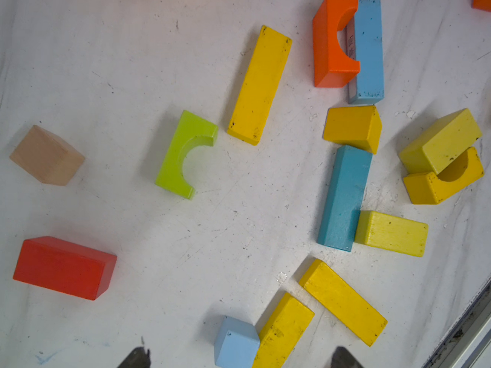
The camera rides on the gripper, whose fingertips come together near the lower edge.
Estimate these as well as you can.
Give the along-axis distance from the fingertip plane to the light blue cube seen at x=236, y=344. I'd say 8.0 centimetres.
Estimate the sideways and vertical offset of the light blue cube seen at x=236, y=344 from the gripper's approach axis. Move 0.3 centimetres to the right and 9.7 centimetres down.
